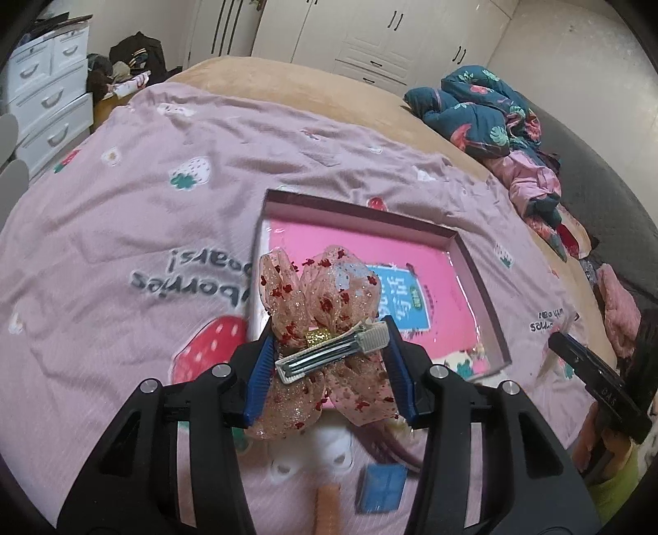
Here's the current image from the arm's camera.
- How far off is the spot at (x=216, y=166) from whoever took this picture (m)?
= 0.301
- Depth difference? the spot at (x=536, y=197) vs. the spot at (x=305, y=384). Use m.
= 0.587
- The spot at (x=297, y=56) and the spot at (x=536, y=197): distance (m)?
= 2.316
